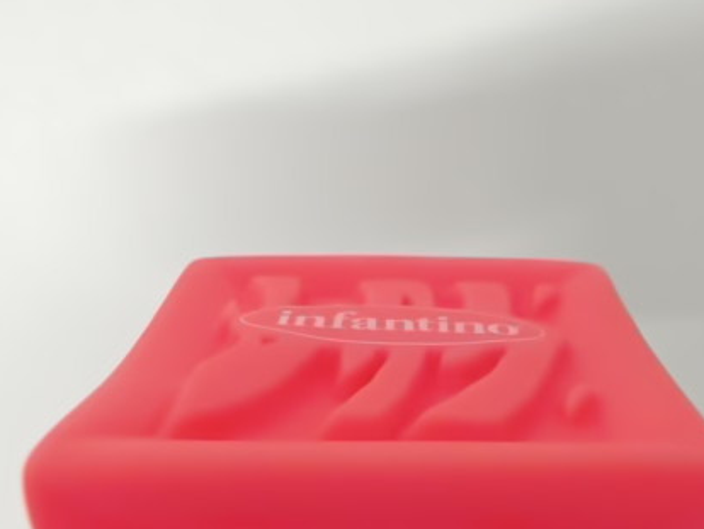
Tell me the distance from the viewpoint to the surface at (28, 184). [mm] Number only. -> 199
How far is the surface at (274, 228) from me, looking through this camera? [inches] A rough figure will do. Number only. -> 8
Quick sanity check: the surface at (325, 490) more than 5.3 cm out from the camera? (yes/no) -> Yes.
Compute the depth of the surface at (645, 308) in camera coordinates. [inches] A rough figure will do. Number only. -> 8
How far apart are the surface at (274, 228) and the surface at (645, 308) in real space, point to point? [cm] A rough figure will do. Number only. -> 9
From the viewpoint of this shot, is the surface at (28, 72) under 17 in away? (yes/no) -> Yes.
